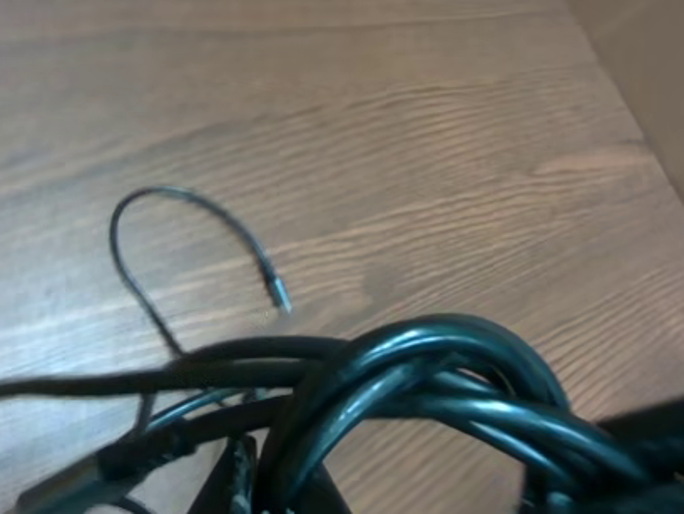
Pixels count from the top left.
> farther from camera: the spot at <447, 99> or the spot at <357, 395>?
the spot at <447, 99>
> Quick one: depth of the spot at <541, 298>?
roughly 58.2 cm
> Report the point-to-point distance between the spot at <422, 161> and the spot at <357, 395>.
roughly 50.6 cm
> Estimate the extra distance from the camera to the spot at <422, 161> compared with the spot at <524, 375>.
roughly 47.4 cm
> Distance from the spot at <403, 392> to the spot at <524, 375>?
roughly 2.1 cm
> Depth reading at the spot at <153, 496>?
roughly 33.5 cm
